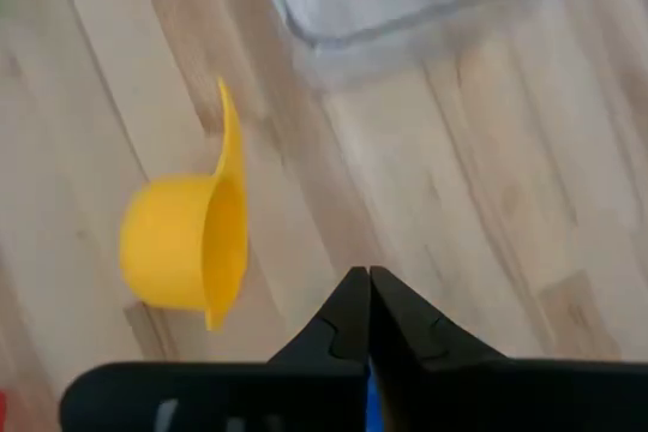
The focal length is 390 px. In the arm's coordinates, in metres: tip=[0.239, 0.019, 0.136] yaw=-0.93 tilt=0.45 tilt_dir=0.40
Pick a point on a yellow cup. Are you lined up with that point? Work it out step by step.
Yellow cup: pixel (184, 227)
Spot straight below the gripper: (318, 261)
Error right in the picture: about -0.064 m
Error up in the picture: about 0.018 m
Picture right, in the arm's axes = (cos(yaw), sin(yaw)) = (cos(-0.93), sin(-0.93)) = (0.598, -0.802)
Picture up, in the arm's axes = (-sin(yaw), cos(yaw)) = (0.802, 0.598)
Move = error right * picture right + error up * picture up = -0.064 * (0.598, -0.802) + 0.018 * (0.802, 0.598) = (-0.024, 0.062) m
Goal = tip + move = (0.239, 0.019) + (-0.024, 0.062) = (0.215, 0.081) m
Length of the move = sqrt((-0.024)^2 + 0.062^2) = 0.066 m
Lined up (within 0.02 m)? 0.066 >= 0.02, so no
